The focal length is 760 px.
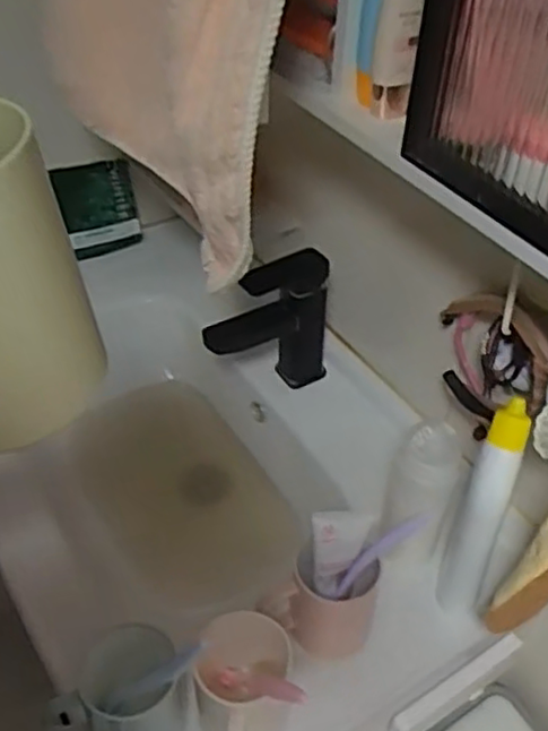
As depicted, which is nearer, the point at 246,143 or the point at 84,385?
the point at 84,385

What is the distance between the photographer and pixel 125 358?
39.24 inches

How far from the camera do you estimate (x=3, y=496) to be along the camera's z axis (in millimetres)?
913

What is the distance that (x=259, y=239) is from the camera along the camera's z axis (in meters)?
0.977

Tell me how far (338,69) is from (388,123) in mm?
76

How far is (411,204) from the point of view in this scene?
834 mm

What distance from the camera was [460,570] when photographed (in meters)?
0.687

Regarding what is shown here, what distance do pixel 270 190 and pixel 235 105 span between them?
402 millimetres

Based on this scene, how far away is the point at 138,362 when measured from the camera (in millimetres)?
999

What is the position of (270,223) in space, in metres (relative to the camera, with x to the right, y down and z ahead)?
(-0.004, -0.177, 0.959)

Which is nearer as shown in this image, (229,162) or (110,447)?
(229,162)

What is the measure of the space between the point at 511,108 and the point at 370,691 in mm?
488

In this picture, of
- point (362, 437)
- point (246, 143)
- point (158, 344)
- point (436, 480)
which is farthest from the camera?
point (158, 344)

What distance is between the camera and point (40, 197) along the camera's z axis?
268 millimetres

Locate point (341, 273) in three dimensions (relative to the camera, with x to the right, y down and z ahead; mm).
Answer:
(88, -119, 983)

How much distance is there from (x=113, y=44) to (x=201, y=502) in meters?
0.527

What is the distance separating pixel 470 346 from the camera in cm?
74.6

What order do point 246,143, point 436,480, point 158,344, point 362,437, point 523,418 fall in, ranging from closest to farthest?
point 246,143 < point 523,418 < point 436,480 < point 362,437 < point 158,344

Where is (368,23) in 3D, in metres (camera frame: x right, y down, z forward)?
(0.077, -0.277, 0.622)

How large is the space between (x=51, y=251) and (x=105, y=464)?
69.6 cm

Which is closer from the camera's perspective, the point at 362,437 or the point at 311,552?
the point at 311,552

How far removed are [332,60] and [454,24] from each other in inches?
5.69

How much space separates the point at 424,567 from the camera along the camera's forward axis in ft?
2.468
